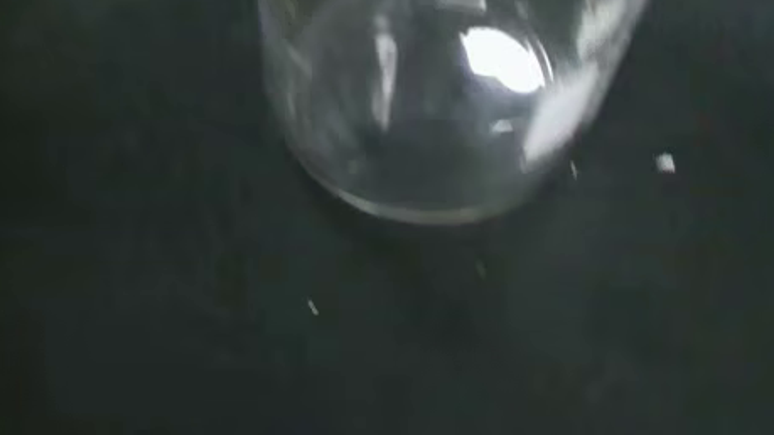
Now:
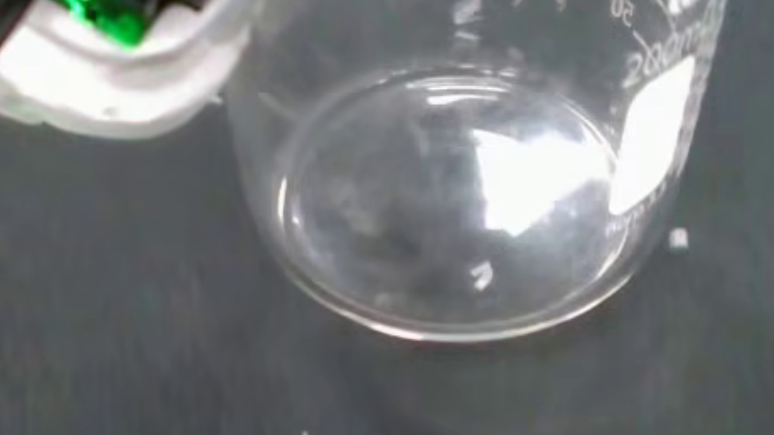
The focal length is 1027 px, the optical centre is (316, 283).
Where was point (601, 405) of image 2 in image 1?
[565, 315]
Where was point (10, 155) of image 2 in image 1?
out of view
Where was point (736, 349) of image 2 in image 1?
[691, 279]
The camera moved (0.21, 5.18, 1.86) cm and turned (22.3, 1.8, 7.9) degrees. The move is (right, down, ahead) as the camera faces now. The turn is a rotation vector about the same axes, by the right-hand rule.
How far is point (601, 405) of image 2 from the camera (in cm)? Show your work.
Same point in image 1: (565, 315)
Lens distortion: small
With the camera's turn undone = (565, 315) rotated by (-22.3, -1.8, -7.9) degrees = (582, 702)
Disparity in y = 702 − 405 = 297 px
Pixels from centre = 702 − 283 = 419 px
Depth = (focal length × move down − pixels from centre × move ahead) / disparity = (1027 × 5.18 − 419 × 1.86) / 297 = (5319.86 − 779.34) / 297 = 4540.52 / 297 = 15.3 cm
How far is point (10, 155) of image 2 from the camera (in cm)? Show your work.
Same point in image 1: out of view, so can't triangulate
Depth ≈ 20.2 cm
